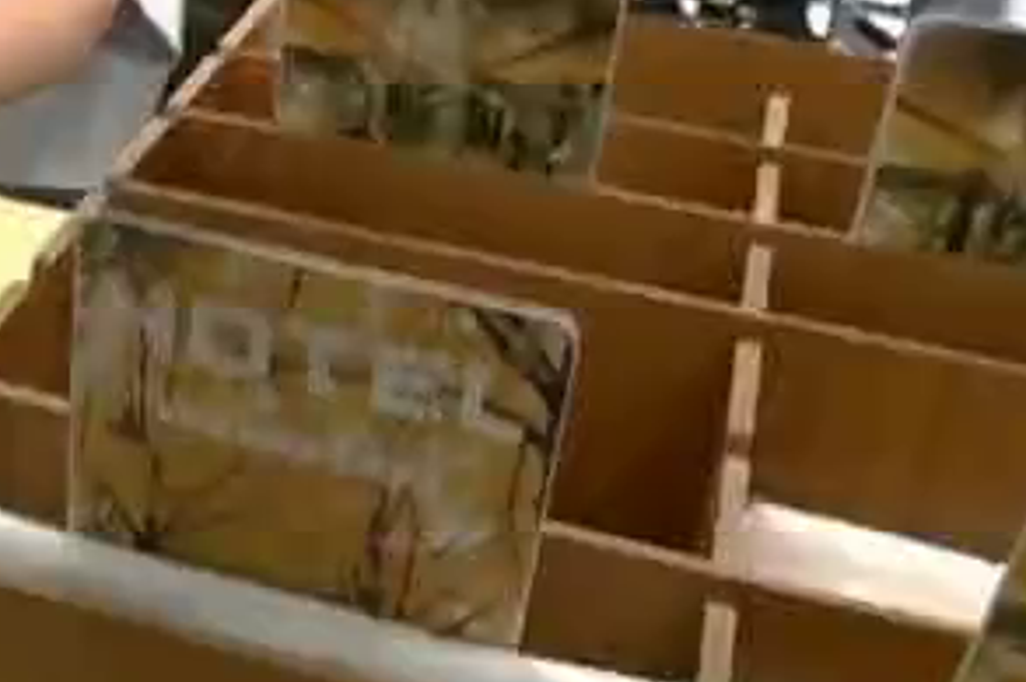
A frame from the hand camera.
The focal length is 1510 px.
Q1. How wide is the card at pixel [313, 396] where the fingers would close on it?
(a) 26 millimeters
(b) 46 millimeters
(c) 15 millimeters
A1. (b) 46 millimeters

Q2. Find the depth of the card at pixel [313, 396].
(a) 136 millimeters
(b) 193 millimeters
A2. (a) 136 millimeters

